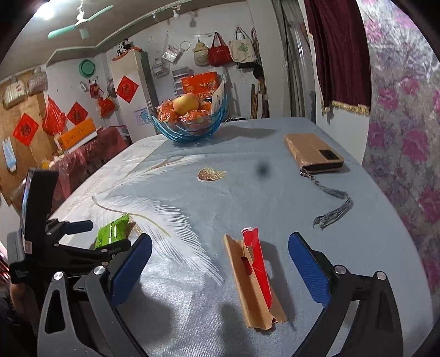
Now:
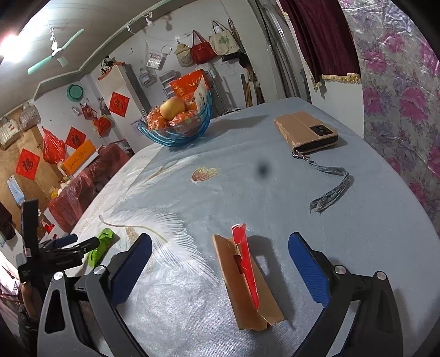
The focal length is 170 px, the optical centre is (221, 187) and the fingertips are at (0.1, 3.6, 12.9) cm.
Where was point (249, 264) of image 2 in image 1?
[263, 266]
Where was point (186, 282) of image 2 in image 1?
[188, 279]
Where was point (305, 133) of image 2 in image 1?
[314, 155]
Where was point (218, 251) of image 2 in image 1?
[230, 251]
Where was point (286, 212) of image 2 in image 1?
[291, 223]
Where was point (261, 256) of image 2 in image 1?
[266, 261]
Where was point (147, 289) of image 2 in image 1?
[144, 281]
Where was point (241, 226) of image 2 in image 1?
[252, 230]
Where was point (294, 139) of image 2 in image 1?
[304, 158]
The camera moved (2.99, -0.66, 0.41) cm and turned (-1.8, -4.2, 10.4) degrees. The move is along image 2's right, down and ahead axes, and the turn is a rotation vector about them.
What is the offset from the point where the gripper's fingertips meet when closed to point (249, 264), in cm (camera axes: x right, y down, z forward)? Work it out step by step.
Match in image 1: (263, 266)
Lens distortion: too large to triangulate
Depth ≈ 11.6 cm
Right of the camera ≈ 2.1 cm
Down from the camera ≈ 5.8 cm
Offset = (right, down, depth) - fingertips = (2.1, 5.8, 11.6) - (0.1, 3.6, 12.9) = (2.0, 2.2, -1.3) cm
Between the fingers? maybe
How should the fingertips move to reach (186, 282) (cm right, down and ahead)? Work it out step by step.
Match in image 1: (188, 279)
Lens distortion: too large to triangulate
Depth ≈ 14.8 cm
Right of the camera ≈ -3.5 cm
Down from the camera ≈ 9.6 cm
Offset = (right, down, depth) - fingertips = (-3.5, 9.6, 14.8) - (0.1, 3.6, 12.9) = (-3.6, 6.0, 1.9) cm
Between the fingers? no
